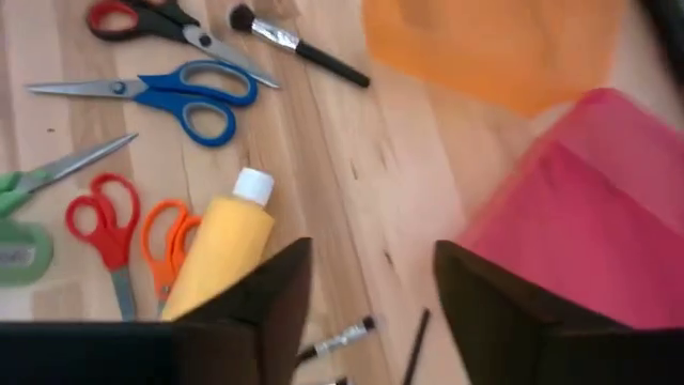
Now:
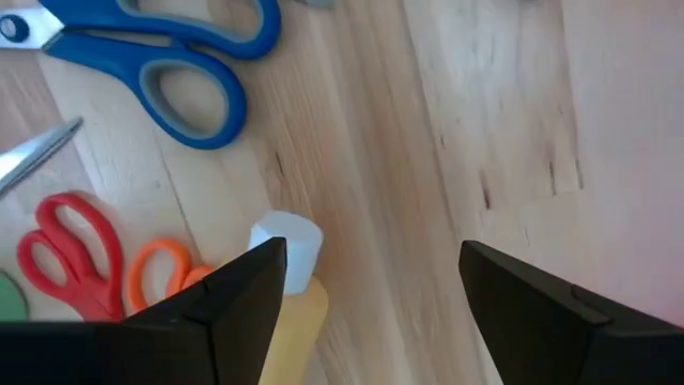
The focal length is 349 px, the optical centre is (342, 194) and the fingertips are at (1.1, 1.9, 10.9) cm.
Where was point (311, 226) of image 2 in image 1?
[268, 175]
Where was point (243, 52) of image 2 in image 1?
[238, 102]
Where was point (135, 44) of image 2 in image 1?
[182, 95]
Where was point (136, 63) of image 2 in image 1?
[181, 104]
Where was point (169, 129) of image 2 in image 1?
[192, 135]
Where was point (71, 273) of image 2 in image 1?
[101, 223]
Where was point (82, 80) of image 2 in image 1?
[144, 114]
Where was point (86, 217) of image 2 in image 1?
[123, 188]
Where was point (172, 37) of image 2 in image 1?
[202, 95]
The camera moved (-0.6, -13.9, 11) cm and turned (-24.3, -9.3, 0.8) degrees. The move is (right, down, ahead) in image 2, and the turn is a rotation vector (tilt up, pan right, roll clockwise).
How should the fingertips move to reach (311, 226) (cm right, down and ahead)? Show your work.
Same point in image 1: (268, 175)
Lens distortion: small
With the camera's turn undone = (268, 175) rotated by (24.3, 9.3, -0.8) degrees = (320, 16)
Parallax in y = 16 - 226 = -210 px
Pixels from centre = 16 - 194 = -178 px
Depth = (focal length × move down - pixels from centre × move ahead) / parallax = (349 × (-13.9) - (-178) × 11) / (-210) = (-4851.1 - (-1958)) / (-210) = -2893.1 / (-210) = 13.8 cm
Right of the camera = (x - centre x) × depth / focal length = (311 - 342) × 13.8 / 349 = -1.2 cm
Down from the camera = (y - centre y) × depth / focal length = (226 - 194) × 13.8 / 349 = 1.3 cm
From the fingertips = (right, down, depth) - fingertips = (-1.2, 1.3, 13.8) - (1.1, 1.9, 10.9) = (-2.3, -0.6, 2.9) cm
Is that point where the fingertips would close? no
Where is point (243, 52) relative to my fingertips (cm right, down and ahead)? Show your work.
Same point in image 1: (238, 102)
Lens distortion: small
With the camera's turn undone = (238, 102) rotated by (24.3, 9.3, -0.8) degrees = (278, -79)
Parallax in y = -79 - 52 = -131 px
Pixels from centre = -79 - 194 = -273 px
Depth = (focal length × move down - pixels from centre × move ahead) / parallax = (349 × (-13.9) - (-273) × 11) / (-131) = (-4851.1 - (-3003)) / (-131) = -1848.1 / (-131) = 14.1 cm
Right of the camera = (x - centre x) × depth / focal length = (243 - 342) × 14.1 / 349 = -4.0 cm
Down from the camera = (y - centre y) × depth / focal length = (52 - 194) × 14.1 / 349 = -5.7 cm
From the fingertips = (right, down, depth) - fingertips = (-4.0, -5.7, 14.1) - (1.1, 1.9, 10.9) = (-5.1, -7.6, 3.2) cm
Is that point where the fingertips would close? no
